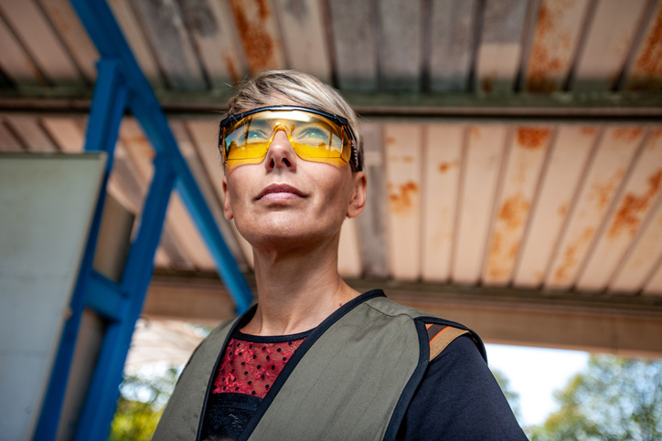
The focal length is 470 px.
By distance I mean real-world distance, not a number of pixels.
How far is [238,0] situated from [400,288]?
344 cm

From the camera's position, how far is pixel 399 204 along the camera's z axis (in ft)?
13.9

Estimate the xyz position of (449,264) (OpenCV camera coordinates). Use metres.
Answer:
(1.22, 0.45, 4.89)

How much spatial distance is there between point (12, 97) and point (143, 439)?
47.6ft

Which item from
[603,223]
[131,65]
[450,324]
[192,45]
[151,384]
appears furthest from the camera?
[151,384]

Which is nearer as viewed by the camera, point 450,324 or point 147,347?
point 450,324

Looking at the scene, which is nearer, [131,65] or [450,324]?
[450,324]

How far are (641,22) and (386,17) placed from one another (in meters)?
1.51

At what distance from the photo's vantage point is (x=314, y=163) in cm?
116

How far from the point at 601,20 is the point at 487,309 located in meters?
3.34

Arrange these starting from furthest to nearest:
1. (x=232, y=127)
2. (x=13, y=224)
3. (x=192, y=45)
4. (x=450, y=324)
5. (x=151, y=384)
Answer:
(x=151, y=384) → (x=192, y=45) → (x=13, y=224) → (x=232, y=127) → (x=450, y=324)

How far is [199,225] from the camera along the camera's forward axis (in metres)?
4.24

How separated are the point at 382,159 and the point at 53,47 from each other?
258 centimetres

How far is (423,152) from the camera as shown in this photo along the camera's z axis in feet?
12.4

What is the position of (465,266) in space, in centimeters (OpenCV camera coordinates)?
(139, 47, 486)

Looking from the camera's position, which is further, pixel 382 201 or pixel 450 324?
pixel 382 201

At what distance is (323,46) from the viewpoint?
124 inches

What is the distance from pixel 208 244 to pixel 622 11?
11.9 feet

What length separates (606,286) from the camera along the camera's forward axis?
4.91 metres

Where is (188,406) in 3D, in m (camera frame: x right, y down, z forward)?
(-0.32, 0.43, 1.08)

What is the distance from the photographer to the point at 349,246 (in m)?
4.81

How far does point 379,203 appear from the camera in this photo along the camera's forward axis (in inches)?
167

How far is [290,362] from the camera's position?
3.18 feet
